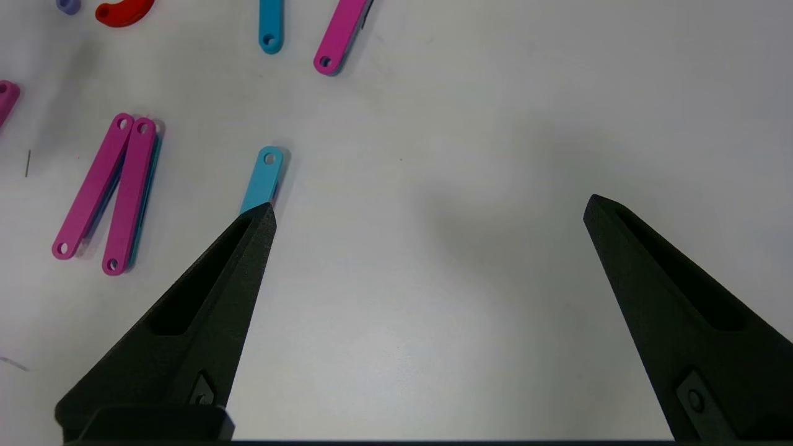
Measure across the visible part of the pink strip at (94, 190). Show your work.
True span ~ 12.8 cm
Opposite edges: (61, 259), (130, 116)
Span in pixels = sqrt((130 - 61)**2 + (259 - 116)**2) = 159 px
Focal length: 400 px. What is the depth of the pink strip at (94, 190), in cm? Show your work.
Distance = focal length * true span / span in pixels = 400 * 12.8 / 159 = 32.2 cm
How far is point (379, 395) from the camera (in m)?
0.282
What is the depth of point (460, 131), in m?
0.299
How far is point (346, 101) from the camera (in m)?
0.315
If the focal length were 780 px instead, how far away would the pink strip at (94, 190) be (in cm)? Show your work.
Distance = focal length * true span / span in pixels = 780 * 12.8 / 159 = 62.8 cm
